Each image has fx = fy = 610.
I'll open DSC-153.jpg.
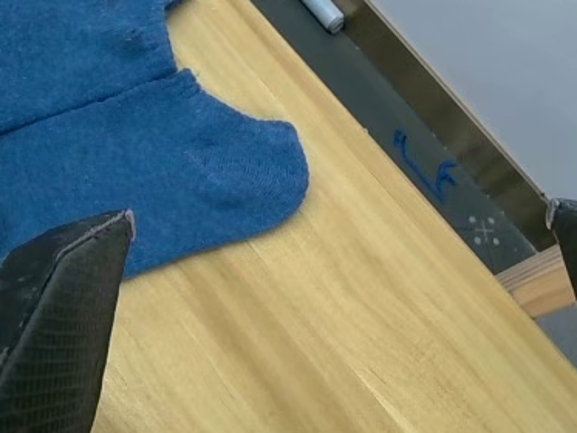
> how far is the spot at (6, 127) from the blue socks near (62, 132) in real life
22 millimeters.
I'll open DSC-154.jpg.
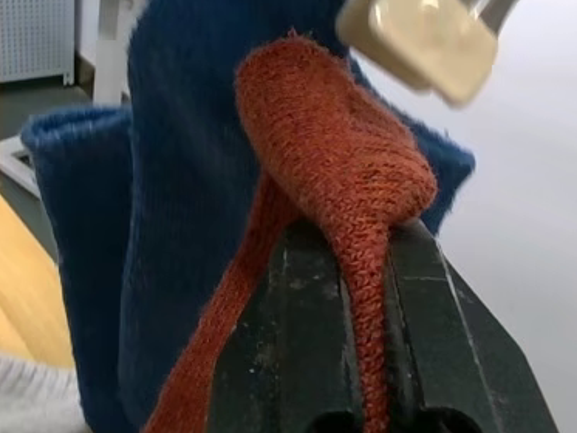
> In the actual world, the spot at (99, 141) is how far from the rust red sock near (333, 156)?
91 millimeters.
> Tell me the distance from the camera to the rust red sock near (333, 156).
84 millimeters.
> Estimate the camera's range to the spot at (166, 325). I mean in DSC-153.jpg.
244 millimeters.
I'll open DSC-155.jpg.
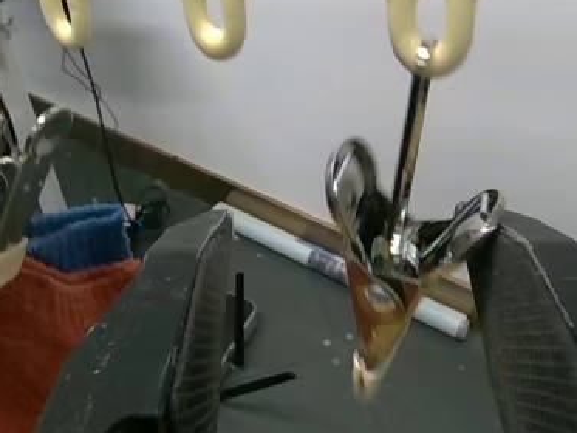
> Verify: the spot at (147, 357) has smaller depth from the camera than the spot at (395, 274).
Yes.
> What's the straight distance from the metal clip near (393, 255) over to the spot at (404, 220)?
7 millimeters.
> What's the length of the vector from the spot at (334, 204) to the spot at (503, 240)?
27 millimeters.
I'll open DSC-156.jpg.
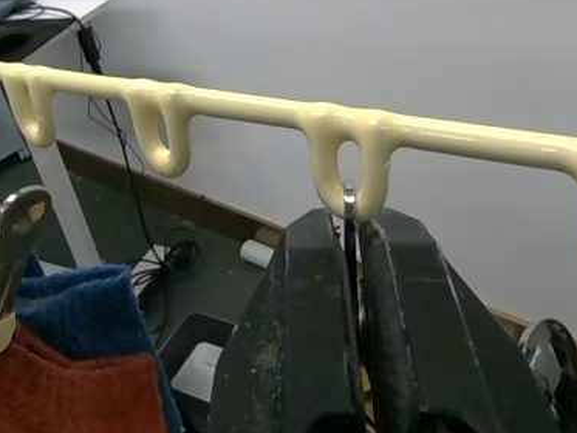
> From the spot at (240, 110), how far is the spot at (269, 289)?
38 millimeters.
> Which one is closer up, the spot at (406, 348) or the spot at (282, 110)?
The spot at (406, 348).
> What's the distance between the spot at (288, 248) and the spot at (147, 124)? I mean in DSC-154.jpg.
74 millimeters.
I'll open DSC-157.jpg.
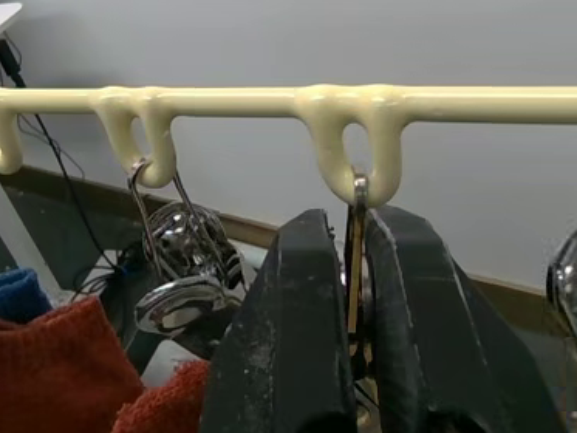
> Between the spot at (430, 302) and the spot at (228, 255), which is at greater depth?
The spot at (228, 255).
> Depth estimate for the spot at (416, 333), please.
69 millimeters.
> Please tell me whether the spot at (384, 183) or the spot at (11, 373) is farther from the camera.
The spot at (11, 373).
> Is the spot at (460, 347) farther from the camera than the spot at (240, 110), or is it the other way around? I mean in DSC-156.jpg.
The spot at (240, 110).
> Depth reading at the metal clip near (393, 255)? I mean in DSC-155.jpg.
103 millimeters.
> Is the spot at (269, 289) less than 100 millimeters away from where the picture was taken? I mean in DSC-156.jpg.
Yes.
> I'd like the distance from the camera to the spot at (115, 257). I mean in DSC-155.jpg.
223 millimeters.
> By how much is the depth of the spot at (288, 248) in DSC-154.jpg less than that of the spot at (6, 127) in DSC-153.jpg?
169 millimeters.
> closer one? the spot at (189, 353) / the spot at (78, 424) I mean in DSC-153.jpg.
The spot at (78, 424).
